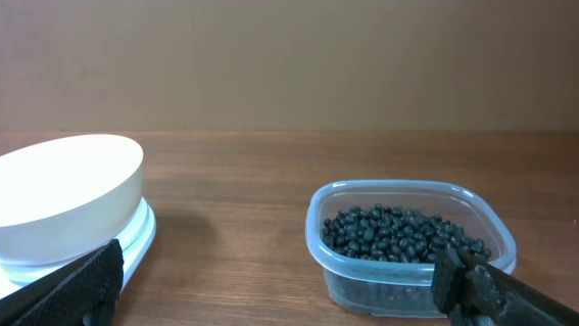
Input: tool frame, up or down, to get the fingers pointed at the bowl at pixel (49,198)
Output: It's down in the gripper's frame.
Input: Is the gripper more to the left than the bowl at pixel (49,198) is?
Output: No.
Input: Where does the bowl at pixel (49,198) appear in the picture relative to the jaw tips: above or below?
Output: In the picture, the bowl at pixel (49,198) is above the jaw tips.
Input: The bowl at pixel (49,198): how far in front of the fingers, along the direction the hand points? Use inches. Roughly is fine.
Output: 9 inches ahead.
